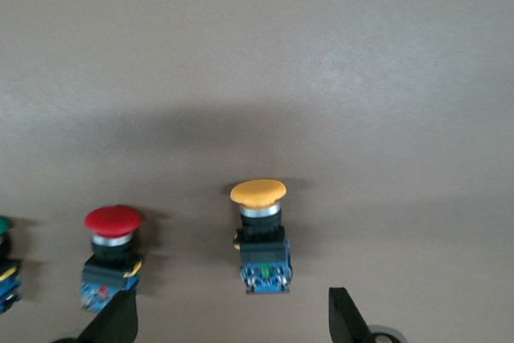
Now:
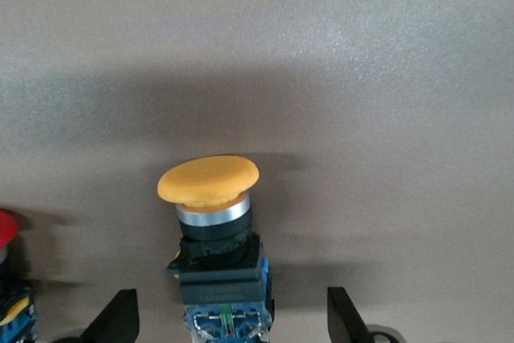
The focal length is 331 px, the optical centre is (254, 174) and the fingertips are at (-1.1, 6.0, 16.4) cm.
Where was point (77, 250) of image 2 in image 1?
[171, 234]
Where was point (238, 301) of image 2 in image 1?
[272, 261]
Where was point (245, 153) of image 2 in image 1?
[278, 177]
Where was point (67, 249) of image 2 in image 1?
[165, 234]
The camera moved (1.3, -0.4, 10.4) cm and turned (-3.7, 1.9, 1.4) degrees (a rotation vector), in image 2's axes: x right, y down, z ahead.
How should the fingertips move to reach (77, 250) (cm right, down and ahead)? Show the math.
Same point in image 1: (171, 234)
Lens distortion: small
With the camera's turn undone = (171, 234) rotated by (3.7, -1.9, -1.4) degrees = (161, 215)
Shift in x = 161 - 77 = 84 px
Pixels from centre = 161 - 254 = -93 px
Depth = (focal length · move right - pixels from centre · move ahead) / shift = (331 · 1.3 - (-93) · 10.4) / 84 = (430.3 - (-967.2)) / 84 = 1397.5 / 84 = 16.6 cm
Right of the camera = (x - centre x) · depth / focal length = (77 - 254) · 16.6 / 331 = -8.9 cm
Down from the camera = (y - centre y) · depth / focal length = (250 - 174) · 16.6 / 331 = 3.8 cm
Offset = (right, down, depth) - fingertips = (-8.9, 3.8, 16.6) - (-1.1, 6.0, 16.4) = (-7.8, -2.2, 0.2) cm
If I closed now, would that point be between the fingertips? no
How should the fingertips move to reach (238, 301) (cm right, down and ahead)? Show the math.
Same point in image 1: (272, 261)
Lens distortion: small
With the camera's turn undone = (272, 261) rotated by (3.7, -1.9, -1.4) degrees = (263, 238)
Shift in y = 238 - 301 = -63 px
Pixels from centre = 238 - 174 = 64 px
Depth = (focal length · move down - pixels from centre · move ahead) / shift = (331 · (-0.4) - 64 · 10.4) / (-63) = (-132.4 - 665.6) / (-63) = -798 / (-63) = 12.7 cm
Right of the camera = (x - centre x) · depth / focal length = (238 - 254) · 12.7 / 331 = -0.6 cm
Down from the camera = (y - centre y) · depth / focal length = (301 - 174) · 12.7 / 331 = 4.9 cm
Offset = (right, down, depth) - fingertips = (-0.6, 4.9, 12.7) - (-1.1, 6.0, 16.4) = (0.5, -1.1, -3.7) cm
If I closed now, would that point be between the fingertips? maybe
